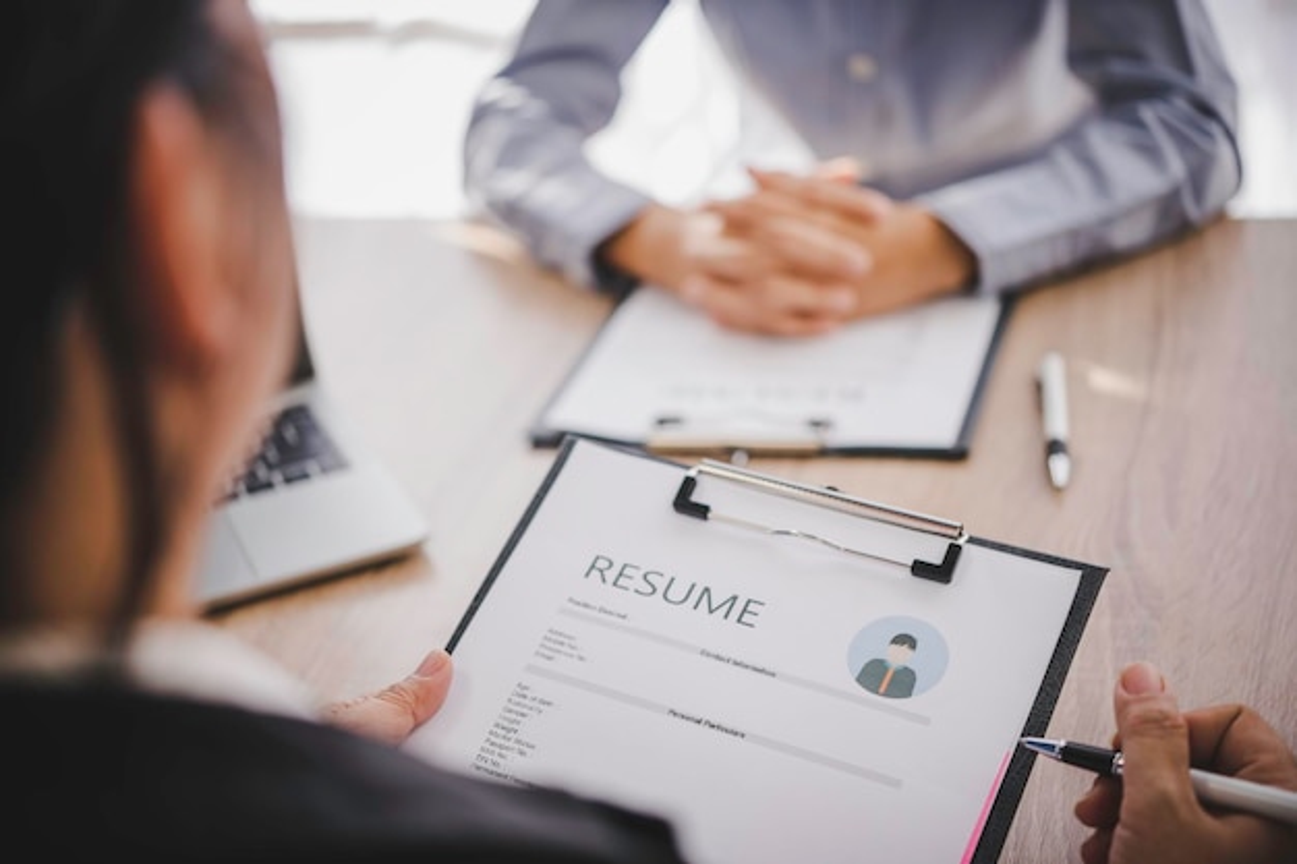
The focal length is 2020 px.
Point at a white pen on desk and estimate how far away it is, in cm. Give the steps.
Location: (1055, 417)
Edge pixels: (1051, 351), (1059, 487)
Apparent size = √((1059 − 1051)² + (487 − 351)²) = 136 px
Physical size ≈ 7.0 cm
Distance = focal length × physical size ÷ apparent size = 2020 × 7.0 ÷ 136 = 104.0 cm
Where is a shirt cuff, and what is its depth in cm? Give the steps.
Location: (999, 235)
Edge pixels: (933, 191), (1055, 272)
Apparent size = √((1055 − 933)² + (272 − 191)²) = 146 px
Physical size ≈ 8.2 cm
Distance = focal length × physical size ÷ apparent size = 2020 × 8.2 ÷ 146 = 113.5 cm
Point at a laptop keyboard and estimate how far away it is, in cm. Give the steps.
Location: (286, 454)
Edge pixels: (222, 498), (324, 432)
Apparent size = √((324 − 222)² + (498 − 432)²) = 121 px
Physical size ≈ 6.3 cm
Distance = focal length × physical size ÷ apparent size = 2020 × 6.3 ÷ 121 = 105.2 cm
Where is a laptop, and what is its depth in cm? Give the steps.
Location: (303, 502)
Edge pixels: (226, 606), (351, 425)
Apparent size = √((351 − 226)² + (606 − 425)²) = 220 px
Physical size ≈ 10.9 cm
Distance = focal length × physical size ÷ apparent size = 2020 × 10.9 ÷ 220 = 100.1 cm
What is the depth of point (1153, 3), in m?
1.20
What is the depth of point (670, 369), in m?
1.09
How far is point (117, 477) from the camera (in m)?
0.65
